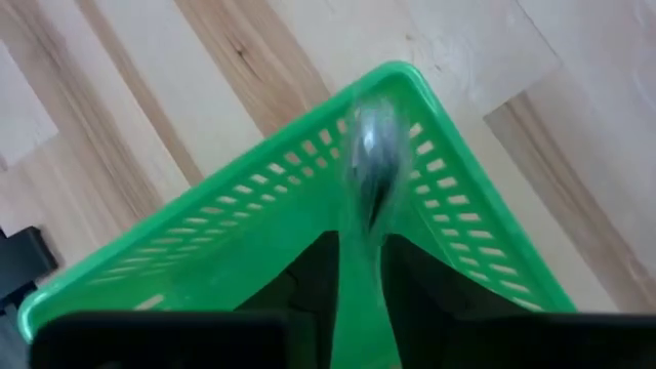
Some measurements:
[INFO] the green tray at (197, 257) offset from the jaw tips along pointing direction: 1.6 in.
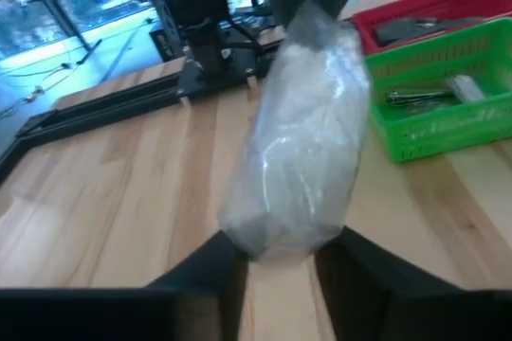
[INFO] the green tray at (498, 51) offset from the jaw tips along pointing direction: 8.6 in.
